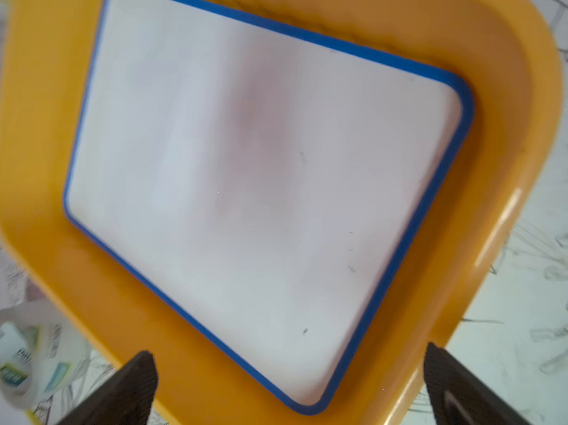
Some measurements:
Operator: Does the hand's line of travel pass the board at (243, 182) at a distance of 20 millimeters or less?
(1) Yes (2) No
Robot: 2
Operator: how much further forward from the gripper tips to the board at (243, 182)
(1) 241 millimeters (2) 117 millimeters
Robot: 2
